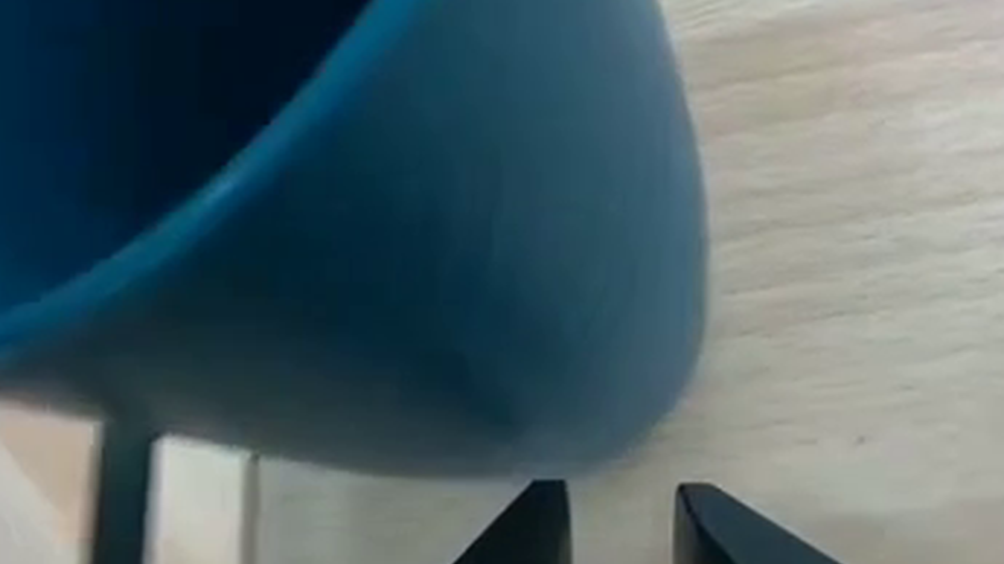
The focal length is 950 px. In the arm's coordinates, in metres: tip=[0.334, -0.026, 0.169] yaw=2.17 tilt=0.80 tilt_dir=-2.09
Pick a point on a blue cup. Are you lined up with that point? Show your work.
Blue cup: at (263, 204)
Spot straight below the gripper: (721, 560)
Gap right in the image ≈ 0.001 m
Gap up in the image ≈ 0.007 m
Image right, in the arm's axes = (cos(yaw), sin(yaw)) = (cos(2.17), sin(2.17)) = (-0.564, 0.826)
Image up, in the arm's axes = (-sin(yaw), cos(yaw)) = (-0.826, -0.564)
Move = gap right * image right + gap up * image up = 0.001 * (-0.564, 0.826) + 0.007 * (-0.826, -0.564) = (-0.006, -0.003) m
Goal = tip + move = (0.334, -0.026) + (-0.006, -0.003) = (0.328, -0.029) m
Distance to move = sqrt((-0.006)^2 + (-0.003)^2) = 0.007 m
Lined up (within 0.02 m)? 0.007 < 0.02, so yes
